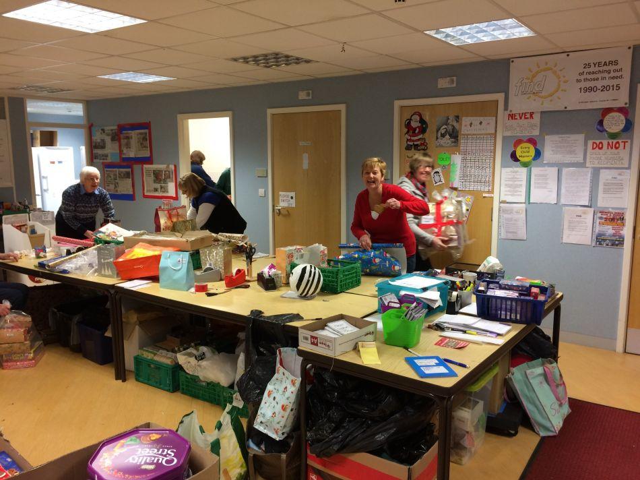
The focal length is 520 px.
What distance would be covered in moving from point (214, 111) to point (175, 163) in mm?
1036

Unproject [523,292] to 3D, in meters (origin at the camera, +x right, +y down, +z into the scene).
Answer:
(1.03, 0.26, 2.63)

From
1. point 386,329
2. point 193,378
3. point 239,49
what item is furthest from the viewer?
point 239,49

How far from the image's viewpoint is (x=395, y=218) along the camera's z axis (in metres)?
3.75

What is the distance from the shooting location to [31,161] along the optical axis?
7297mm

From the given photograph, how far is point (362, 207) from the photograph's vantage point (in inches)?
151

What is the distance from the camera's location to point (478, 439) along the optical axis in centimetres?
266

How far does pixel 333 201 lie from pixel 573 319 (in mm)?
2647

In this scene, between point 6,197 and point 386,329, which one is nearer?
point 386,329

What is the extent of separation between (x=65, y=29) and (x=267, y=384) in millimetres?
2828

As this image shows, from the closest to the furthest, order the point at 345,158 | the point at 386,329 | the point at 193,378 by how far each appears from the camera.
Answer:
the point at 386,329, the point at 193,378, the point at 345,158

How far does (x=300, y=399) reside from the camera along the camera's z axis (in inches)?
88.0

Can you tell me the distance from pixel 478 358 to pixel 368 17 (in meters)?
2.22

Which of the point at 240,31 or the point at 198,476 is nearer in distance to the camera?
the point at 198,476

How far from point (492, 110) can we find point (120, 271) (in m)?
3.37

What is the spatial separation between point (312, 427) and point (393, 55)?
3265 mm

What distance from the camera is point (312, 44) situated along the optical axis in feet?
13.0

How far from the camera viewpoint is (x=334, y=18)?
328 centimetres

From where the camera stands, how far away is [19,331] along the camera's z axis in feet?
12.4

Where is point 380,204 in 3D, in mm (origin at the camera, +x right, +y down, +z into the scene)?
(429, -252, 3713)

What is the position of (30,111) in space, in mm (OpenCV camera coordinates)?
(-5537, -2456, 9977)

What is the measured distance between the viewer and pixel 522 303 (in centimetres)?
252

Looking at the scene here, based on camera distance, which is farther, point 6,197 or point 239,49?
point 6,197
